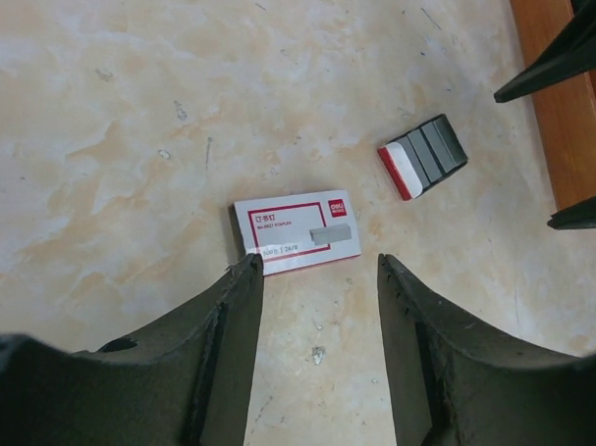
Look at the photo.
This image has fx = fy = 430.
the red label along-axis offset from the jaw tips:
0.075 metres
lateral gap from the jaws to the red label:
0.010 metres to the right
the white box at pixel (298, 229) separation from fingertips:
0.073 metres
